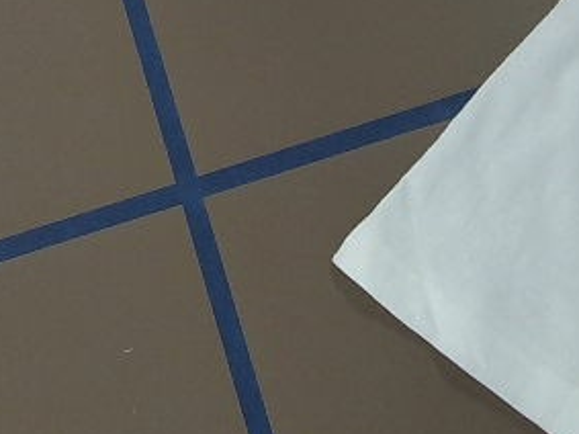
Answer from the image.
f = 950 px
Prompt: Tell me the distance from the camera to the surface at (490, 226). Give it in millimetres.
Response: About 415 millimetres

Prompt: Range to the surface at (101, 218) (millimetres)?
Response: About 428 millimetres

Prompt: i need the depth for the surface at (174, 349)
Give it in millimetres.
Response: About 419 millimetres

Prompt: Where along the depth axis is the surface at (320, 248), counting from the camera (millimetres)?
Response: About 421 millimetres

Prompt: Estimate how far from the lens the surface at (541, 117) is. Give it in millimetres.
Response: About 420 millimetres

